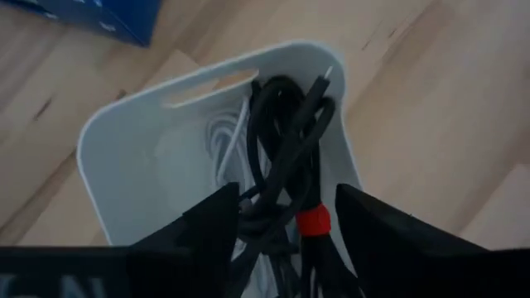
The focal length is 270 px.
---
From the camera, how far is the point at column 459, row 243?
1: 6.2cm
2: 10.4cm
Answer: 1
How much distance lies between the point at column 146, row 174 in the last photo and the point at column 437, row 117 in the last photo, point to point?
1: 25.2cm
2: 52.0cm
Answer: 1
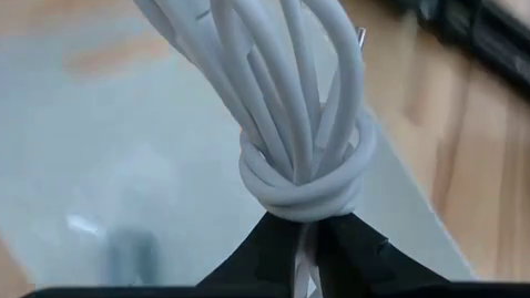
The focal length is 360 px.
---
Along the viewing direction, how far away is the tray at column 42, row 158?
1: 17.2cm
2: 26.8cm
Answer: 1
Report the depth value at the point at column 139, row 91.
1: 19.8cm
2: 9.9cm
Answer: 1
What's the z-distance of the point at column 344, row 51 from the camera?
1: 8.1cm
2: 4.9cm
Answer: 1
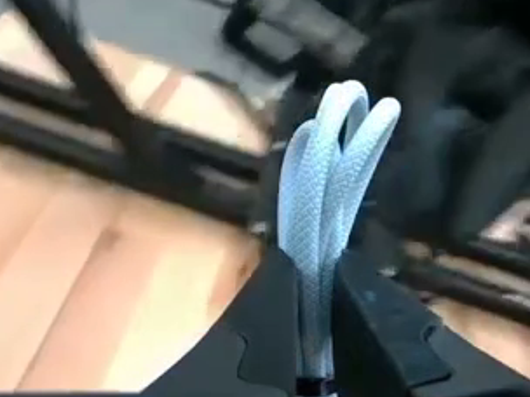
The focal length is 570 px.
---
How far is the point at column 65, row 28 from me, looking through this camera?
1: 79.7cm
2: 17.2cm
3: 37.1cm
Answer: 3
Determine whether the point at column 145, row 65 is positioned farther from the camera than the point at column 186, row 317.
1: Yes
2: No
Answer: 1
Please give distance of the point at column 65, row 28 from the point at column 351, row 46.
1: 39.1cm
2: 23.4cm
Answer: 2
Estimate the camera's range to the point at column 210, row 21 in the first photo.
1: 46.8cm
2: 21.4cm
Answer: 2
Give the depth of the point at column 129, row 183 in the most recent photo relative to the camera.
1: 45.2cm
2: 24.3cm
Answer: 1
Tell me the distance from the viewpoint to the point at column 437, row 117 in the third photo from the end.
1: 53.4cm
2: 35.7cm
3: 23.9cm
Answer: 3
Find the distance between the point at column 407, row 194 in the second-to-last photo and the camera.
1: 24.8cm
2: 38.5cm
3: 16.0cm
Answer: 1
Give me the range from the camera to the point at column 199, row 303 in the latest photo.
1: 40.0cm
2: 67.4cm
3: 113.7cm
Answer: 1
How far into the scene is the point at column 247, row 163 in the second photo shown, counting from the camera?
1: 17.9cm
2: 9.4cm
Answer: 2
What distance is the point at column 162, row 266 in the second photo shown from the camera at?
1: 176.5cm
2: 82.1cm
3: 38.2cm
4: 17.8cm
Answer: 4
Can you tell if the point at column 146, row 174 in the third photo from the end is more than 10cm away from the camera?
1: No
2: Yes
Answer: 2
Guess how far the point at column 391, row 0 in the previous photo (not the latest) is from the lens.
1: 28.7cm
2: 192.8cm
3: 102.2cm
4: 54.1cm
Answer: 1
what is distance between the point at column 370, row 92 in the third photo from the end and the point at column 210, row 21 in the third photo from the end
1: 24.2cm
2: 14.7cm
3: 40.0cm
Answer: 2
